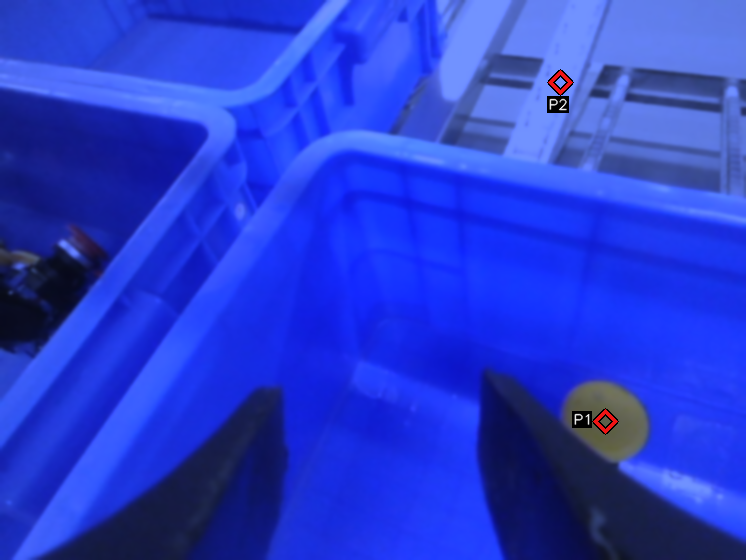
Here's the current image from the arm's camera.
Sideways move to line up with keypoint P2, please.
Right 16.1 centimetres
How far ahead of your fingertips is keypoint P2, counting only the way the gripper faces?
41.4 centimetres
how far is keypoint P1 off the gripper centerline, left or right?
Right 10.4 centimetres
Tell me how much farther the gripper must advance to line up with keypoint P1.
11.8 centimetres
